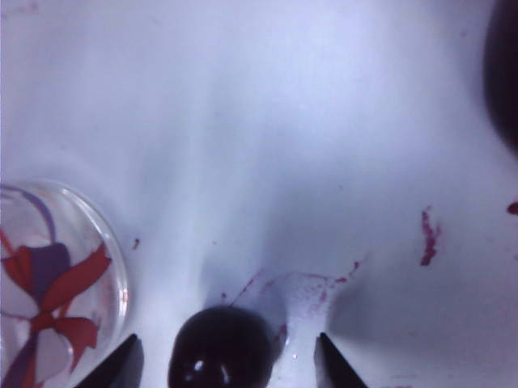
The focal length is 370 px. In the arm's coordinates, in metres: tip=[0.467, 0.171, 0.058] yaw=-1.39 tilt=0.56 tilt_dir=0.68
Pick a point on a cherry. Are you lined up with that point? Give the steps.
Cherry: at (220, 354)
Spot straight below the gripper: (244, 319)
Offset right in the image ≈ -0.004 m
Offset up in the image ≈ -0.007 m
Image right, in the arm's axes = (cos(yaw), sin(yaw)) = (cos(-1.39), sin(-1.39)) = (0.180, -0.984)
Image up, in the arm's axes = (-sin(yaw), cos(yaw)) = (0.984, 0.180)
Move = offset right × image right + offset up × image up = -0.004 × (0.180, -0.984) + (-0.007) × (0.984, 0.180) = (-0.008, 0.003) m
Target = tip + move = (0.467, 0.171) + (-0.008, 0.003) = (0.459, 0.174) m
Length of the move = √((-0.008)² + 0.003²) = 0.009 m
Lined up (within 0.02 m)? 0.009 < 0.02, so yes
